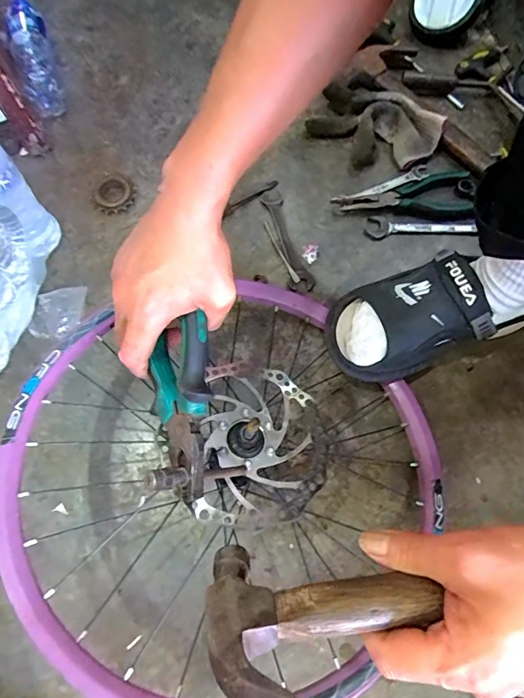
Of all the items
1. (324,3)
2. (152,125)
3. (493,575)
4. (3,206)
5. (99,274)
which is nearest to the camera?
(493,575)

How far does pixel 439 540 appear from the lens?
0.245 metres

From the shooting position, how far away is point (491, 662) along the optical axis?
20.9 cm

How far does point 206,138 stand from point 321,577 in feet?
1.390

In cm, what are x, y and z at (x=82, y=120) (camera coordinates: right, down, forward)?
(-27.1, -34.6, 65.8)

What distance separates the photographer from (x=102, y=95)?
0.688 metres

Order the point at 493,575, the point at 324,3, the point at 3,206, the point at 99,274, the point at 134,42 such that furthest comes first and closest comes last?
the point at 134,42, the point at 99,274, the point at 3,206, the point at 324,3, the point at 493,575

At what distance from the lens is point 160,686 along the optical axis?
425 mm

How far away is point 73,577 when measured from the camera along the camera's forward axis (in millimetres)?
457

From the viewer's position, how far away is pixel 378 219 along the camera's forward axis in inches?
23.43

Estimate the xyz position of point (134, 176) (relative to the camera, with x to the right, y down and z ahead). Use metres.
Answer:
(-0.185, -0.250, 0.630)

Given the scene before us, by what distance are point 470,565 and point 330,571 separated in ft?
0.844

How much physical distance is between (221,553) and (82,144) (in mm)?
622

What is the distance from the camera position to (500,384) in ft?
1.678

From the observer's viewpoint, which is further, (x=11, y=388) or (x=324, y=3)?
(x=11, y=388)

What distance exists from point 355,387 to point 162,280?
0.291 metres

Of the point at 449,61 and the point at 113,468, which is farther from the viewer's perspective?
the point at 449,61

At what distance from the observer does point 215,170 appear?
0.301 metres

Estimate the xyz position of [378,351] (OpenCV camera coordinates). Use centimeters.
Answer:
(12.5, 0.3, 46.5)

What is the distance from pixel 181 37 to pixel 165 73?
7.4 centimetres

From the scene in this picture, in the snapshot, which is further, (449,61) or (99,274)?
(449,61)

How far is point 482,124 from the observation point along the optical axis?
2.107 ft

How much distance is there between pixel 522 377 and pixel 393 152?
0.358 m
